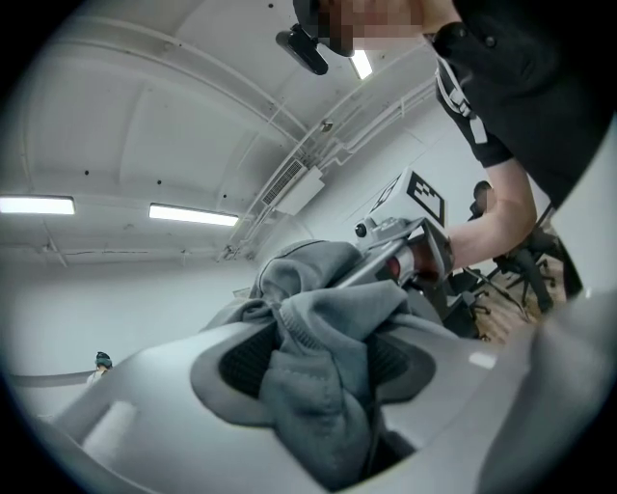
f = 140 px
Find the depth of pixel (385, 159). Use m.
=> Looks like 2.137 m.
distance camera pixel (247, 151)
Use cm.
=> 155.7 cm or so.
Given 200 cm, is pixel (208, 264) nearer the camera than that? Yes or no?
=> no
